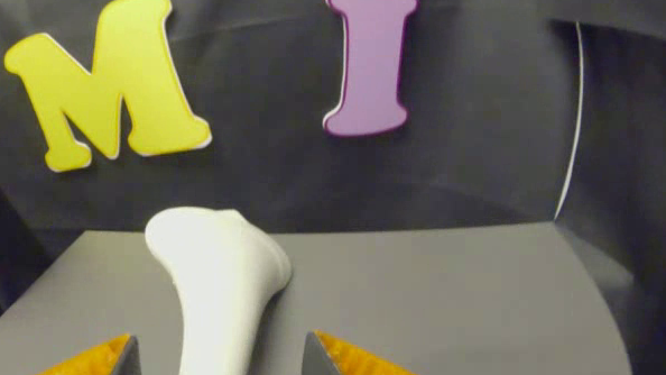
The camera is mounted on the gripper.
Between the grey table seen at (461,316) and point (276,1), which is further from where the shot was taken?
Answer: Point (276,1).
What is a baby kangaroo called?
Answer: A joey
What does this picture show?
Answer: It shows a white, bone-like object between two gripper fingers, with a grey surface and colourful letters on a dark backdrop behind it.
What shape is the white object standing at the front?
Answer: It has a long, rounded shaft that widens into a knobbly end, a bit like a bone.
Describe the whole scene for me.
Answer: A smooth white object with a bulging top sits in front of a flat grey surface, with two orange-tipped gripper fingers at the bottom edge. Behind it hangs a dark, slightly creased backdrop with a yellow letter and a purple letter on it. A thin pale line runs down the right side of the backdrop.
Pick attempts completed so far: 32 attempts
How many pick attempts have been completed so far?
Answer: So far, 32 pick attempts have been completed.
